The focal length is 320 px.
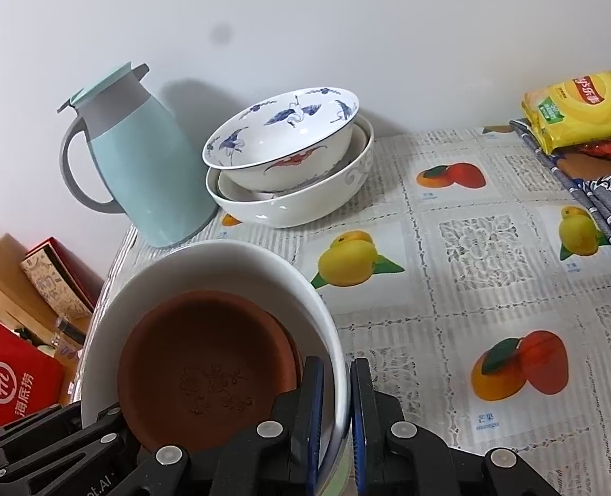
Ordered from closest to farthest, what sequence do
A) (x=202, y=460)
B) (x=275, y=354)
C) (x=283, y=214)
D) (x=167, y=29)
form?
(x=202, y=460) → (x=275, y=354) → (x=283, y=214) → (x=167, y=29)

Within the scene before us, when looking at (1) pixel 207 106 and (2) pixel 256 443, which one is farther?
(1) pixel 207 106

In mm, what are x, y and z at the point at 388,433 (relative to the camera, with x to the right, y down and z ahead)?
(21, 47, 71)

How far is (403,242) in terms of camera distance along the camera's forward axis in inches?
11.64

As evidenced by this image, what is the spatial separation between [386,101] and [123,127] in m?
0.338

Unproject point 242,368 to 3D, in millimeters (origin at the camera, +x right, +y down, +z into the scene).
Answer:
(-27, 50, 128)

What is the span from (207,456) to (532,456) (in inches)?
8.31

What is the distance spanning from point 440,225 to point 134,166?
338 mm

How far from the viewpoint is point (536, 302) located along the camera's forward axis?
21.8cm

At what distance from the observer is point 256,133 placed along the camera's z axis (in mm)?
404

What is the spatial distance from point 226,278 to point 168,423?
2.63 inches

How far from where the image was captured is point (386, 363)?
0.226 metres

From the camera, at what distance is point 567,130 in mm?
277

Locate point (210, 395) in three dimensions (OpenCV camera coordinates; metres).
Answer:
(-0.041, 0.061, 0.122)

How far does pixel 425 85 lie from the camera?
1.288ft

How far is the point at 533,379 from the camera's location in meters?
0.179

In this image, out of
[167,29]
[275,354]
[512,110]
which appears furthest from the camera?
[512,110]

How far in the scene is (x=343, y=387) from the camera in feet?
0.280

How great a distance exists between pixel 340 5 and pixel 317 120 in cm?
16.2

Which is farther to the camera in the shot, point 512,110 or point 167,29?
point 512,110

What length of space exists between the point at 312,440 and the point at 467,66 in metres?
0.477

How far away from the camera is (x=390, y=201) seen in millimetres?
340
